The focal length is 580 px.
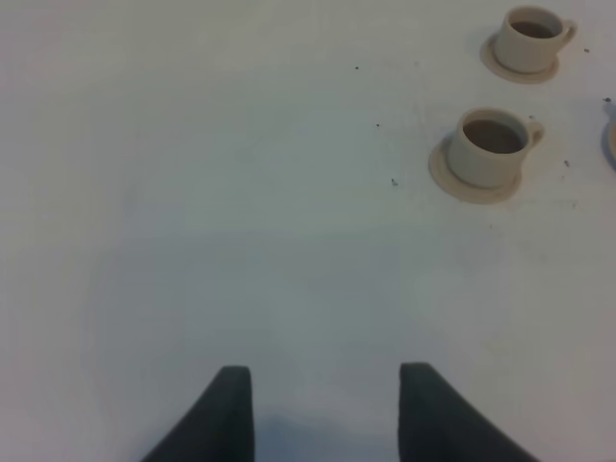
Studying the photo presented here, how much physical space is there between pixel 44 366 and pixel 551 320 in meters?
0.305

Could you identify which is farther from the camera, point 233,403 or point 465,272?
point 465,272

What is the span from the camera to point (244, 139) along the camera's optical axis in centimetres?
44.4

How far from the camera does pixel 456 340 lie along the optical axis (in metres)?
0.357

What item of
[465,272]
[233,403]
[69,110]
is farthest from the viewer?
[69,110]

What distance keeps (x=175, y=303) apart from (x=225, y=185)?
98 millimetres

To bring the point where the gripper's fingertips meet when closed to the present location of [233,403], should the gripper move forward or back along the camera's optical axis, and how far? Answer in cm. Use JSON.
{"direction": "back", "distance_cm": 2.1}

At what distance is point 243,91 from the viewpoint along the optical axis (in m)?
0.474

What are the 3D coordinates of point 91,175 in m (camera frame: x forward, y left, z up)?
(0.416, 0.157, 0.042)

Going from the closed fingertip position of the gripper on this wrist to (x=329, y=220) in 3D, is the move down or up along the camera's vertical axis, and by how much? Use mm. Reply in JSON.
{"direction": "up", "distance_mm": 40}

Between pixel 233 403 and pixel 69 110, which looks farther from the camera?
pixel 69 110

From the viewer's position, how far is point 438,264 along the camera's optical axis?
0.388 meters

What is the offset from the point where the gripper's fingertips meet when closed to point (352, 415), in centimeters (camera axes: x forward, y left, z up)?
(20.4, -1.9, -7.1)

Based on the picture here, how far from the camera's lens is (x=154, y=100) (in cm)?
46.3

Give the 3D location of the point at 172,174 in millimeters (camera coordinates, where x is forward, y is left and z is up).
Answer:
(420, 101, 43)

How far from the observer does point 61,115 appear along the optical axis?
448 mm

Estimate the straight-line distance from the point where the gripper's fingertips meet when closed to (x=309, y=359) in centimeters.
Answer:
22.6

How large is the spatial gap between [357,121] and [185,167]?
140 millimetres

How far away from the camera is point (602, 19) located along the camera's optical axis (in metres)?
0.561

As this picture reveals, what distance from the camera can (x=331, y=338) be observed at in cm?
35.3

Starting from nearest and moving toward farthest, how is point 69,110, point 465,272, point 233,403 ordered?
1. point 233,403
2. point 465,272
3. point 69,110

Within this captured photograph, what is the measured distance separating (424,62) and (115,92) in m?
0.259

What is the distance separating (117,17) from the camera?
1.702 feet

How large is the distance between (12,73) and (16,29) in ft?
0.185

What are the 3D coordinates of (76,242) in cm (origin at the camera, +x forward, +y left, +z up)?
(38.4, 15.4, -0.5)

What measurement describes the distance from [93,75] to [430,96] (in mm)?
274

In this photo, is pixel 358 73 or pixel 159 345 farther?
pixel 358 73
